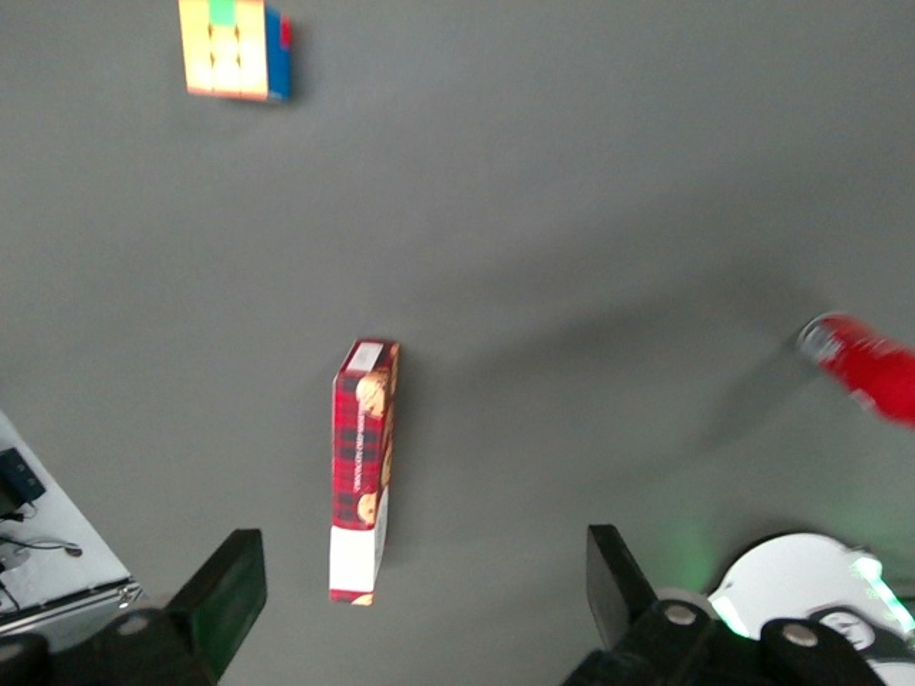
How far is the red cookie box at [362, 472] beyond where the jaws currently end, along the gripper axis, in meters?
0.287 m

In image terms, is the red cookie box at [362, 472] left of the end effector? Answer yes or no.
yes

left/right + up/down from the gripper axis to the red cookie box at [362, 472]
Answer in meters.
left: 0.069 m, then down: 0.098 m

